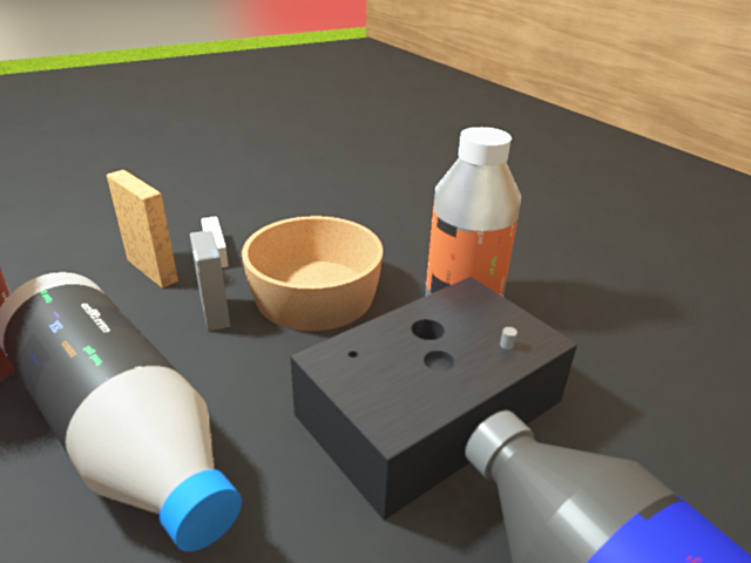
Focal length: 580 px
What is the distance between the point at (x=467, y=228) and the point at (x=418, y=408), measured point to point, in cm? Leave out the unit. 13.1
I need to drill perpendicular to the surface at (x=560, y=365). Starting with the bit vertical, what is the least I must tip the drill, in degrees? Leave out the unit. 90
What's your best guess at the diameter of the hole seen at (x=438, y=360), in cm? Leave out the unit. 1.6
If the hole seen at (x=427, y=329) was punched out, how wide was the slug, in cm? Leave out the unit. 1.9
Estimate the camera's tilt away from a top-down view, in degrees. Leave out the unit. 56
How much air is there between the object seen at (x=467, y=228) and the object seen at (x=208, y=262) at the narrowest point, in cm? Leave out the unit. 13.7
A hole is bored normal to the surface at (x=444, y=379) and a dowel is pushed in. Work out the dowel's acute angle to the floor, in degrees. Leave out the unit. 90
